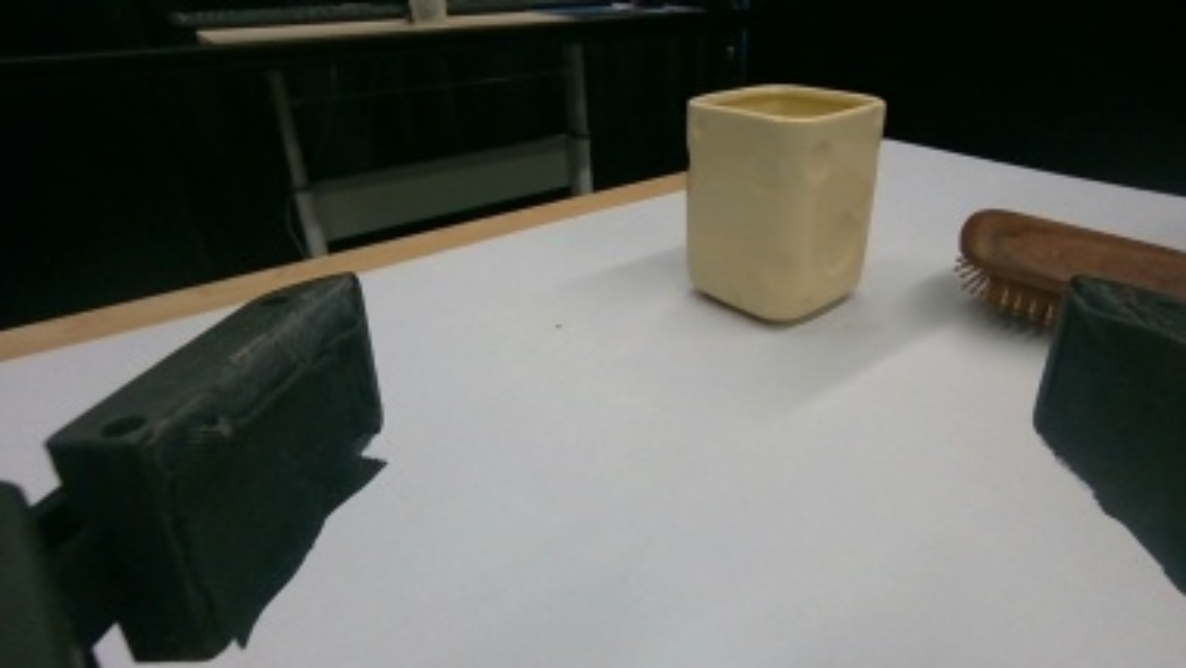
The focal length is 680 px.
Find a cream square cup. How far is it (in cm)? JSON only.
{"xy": [784, 138], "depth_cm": 31.3}
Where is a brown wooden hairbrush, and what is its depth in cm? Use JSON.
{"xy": [1028, 254], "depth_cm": 33.4}
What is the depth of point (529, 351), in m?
0.347
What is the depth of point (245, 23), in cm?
123.2
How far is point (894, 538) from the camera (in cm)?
23.1
